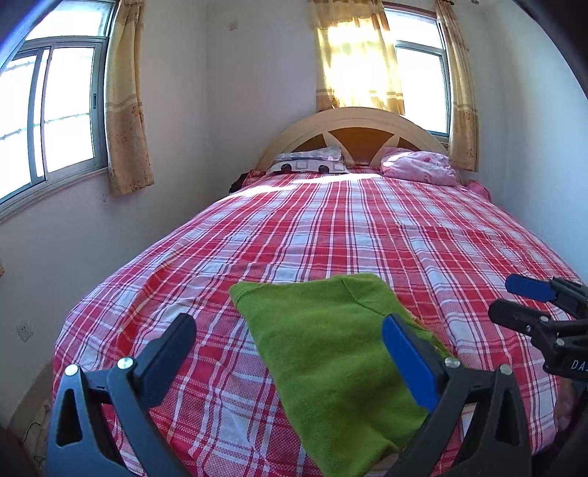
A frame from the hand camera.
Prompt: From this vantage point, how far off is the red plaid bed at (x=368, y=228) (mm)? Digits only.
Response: 620

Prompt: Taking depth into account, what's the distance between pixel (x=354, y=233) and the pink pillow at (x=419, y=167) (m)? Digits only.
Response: 1.142

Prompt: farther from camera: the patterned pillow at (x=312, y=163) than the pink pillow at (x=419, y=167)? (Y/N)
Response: Y

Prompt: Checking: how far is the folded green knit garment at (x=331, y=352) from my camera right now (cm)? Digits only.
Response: 22.0

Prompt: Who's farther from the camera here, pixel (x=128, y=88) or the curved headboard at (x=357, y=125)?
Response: curved headboard at (x=357, y=125)

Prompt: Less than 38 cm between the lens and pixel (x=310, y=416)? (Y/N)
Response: Y

